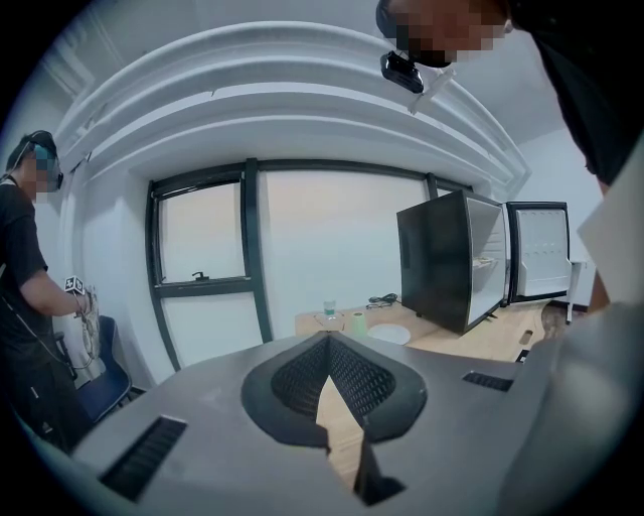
- nearest to cam (pixel (x=239, y=302)|pixel (x=392, y=351)): Pixel (x=392, y=351).
- pixel (x=396, y=134) depth: 90.6 centimeters.
- pixel (x=309, y=178) or pixel (x=408, y=288) farther away: Pixel (x=309, y=178).
- depth reading for pixel (x=236, y=307): 94.6 centimeters.
- pixel (x=330, y=213) depth: 111.0 centimeters.
